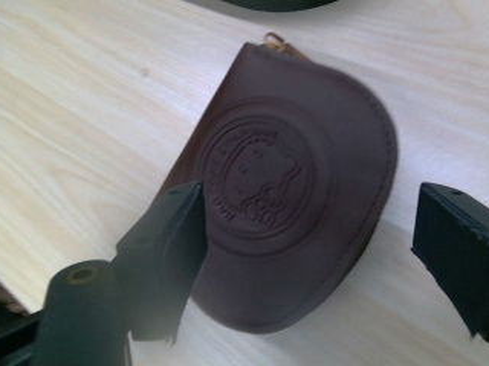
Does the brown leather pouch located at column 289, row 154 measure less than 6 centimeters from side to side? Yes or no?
no
